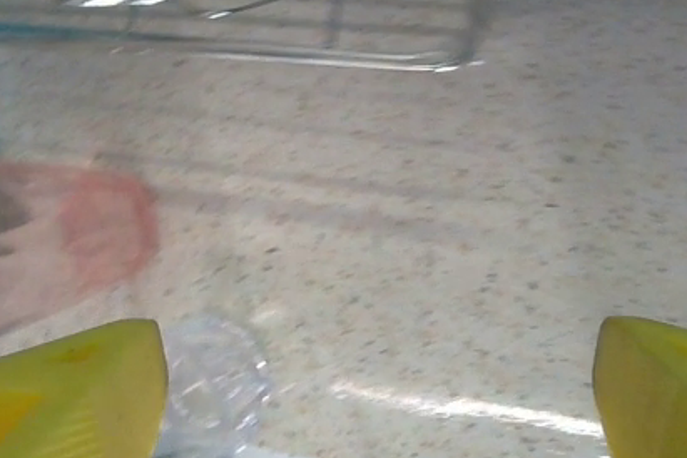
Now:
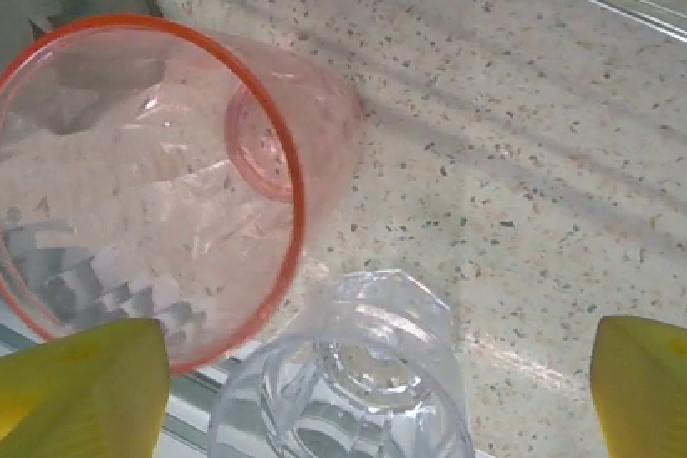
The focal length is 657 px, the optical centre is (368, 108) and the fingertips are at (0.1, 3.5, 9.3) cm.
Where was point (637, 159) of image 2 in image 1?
[345, 164]
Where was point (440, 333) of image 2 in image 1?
[248, 359]
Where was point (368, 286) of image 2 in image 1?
[181, 336]
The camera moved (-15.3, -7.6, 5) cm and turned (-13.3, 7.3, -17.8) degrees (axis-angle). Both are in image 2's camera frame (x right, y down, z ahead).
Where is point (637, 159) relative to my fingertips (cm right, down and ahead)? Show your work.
In image 1: (345, 164)
Lens distortion: small
Without the rotation = (345, 164) rotated by (13.3, -7.3, 17.8) degrees = (268, -11)
Shift in x = 268 - 637 = -369 px
Pixels from centre = 268 - 368 = -100 px
Depth = (focal length * move right - pixels from centre * move ahead) / shift = (657 * (-15.3) - (-100) * 5) / (-369) = (-10052.1 - (-500)) / (-369) = -9552.1 / (-369) = 25.9 cm
Right of the camera = (x - centre x) * depth / focal length = (637 - 368) * 25.9 / 657 = 10.6 cm
Down from the camera = (y - centre y) * depth / focal length = (159 - 108) * 25.9 / 657 = 2.0 cm
Offset = (right, down, depth) - fingertips = (10.6, 2.0, 25.9) - (0.1, 3.5, 9.3) = (10.5, -1.5, 16.6) cm
Between the fingers? no
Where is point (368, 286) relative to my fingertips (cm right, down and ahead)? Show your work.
In image 1: (181, 336)
Lens distortion: small
Without the rotation = (181, 336) rotated by (13.3, -7.3, 17.8) degrees = (59, 104)
Shift in x = 59 - 368 = -309 px
Pixels from centre = 59 - 368 = -309 px
Depth = (focal length * move right - pixels from centre * move ahead) / shift = (657 * (-15.3) - (-309) * 5) / (-309) = (-10052.1 - (-1545)) / (-309) = -8507.1 / (-309) = 27.5 cm
Right of the camera = (x - centre x) * depth / focal length = (368 - 368) * 27.5 / 657 = 0.0 cm
Down from the camera = (y - centre y) * depth / focal length = (286 - 108) * 27.5 / 657 = 7.5 cm
Offset = (right, down, depth) - fingertips = (0.0, 7.5, 27.5) - (0.1, 3.5, 9.3) = (-0.1, 4.0, 18.2) cm
Between the fingers? no
